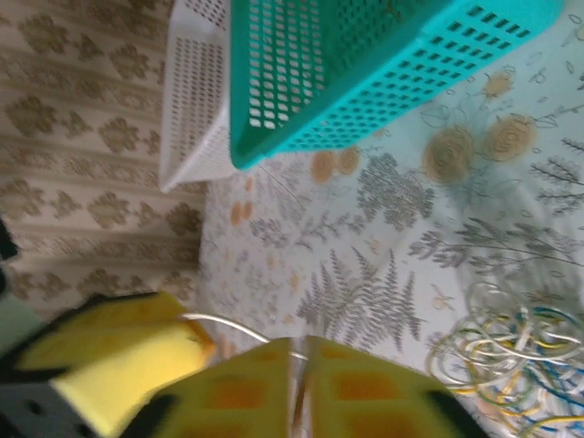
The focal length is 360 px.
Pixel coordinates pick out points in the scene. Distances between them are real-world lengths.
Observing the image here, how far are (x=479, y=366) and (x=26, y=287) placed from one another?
0.669 meters

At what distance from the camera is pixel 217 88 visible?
62.3cm

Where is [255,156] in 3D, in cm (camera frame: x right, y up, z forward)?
(-3.0, 4.8, 27.4)

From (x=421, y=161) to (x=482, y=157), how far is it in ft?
0.157

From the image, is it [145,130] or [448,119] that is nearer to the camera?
[448,119]

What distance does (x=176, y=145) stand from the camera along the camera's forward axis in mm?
563

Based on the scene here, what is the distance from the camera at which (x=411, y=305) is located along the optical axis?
0.264 metres

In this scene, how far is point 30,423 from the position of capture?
107 mm

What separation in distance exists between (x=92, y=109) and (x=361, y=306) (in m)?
0.601

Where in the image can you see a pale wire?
(219,319)

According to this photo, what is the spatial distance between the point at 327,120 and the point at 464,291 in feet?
0.487

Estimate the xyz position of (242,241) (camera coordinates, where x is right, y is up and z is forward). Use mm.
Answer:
(-76, -33, 521)

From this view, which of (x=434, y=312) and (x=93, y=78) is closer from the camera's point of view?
(x=434, y=312)

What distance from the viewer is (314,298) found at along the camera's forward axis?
0.363 meters

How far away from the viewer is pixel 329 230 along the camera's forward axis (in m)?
0.355

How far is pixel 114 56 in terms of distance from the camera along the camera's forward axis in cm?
65.4

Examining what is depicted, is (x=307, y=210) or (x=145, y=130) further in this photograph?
(x=145, y=130)

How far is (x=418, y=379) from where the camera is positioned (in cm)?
6.8
